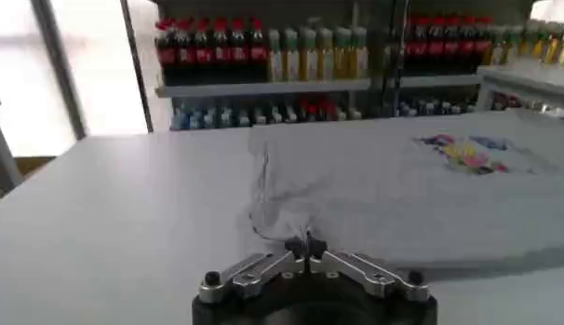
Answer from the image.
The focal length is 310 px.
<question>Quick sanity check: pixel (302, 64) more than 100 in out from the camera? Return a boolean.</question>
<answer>False</answer>
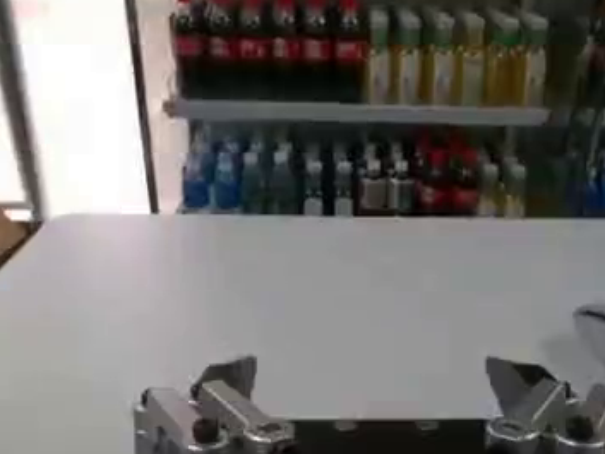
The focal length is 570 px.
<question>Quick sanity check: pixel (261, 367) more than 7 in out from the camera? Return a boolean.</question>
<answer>True</answer>
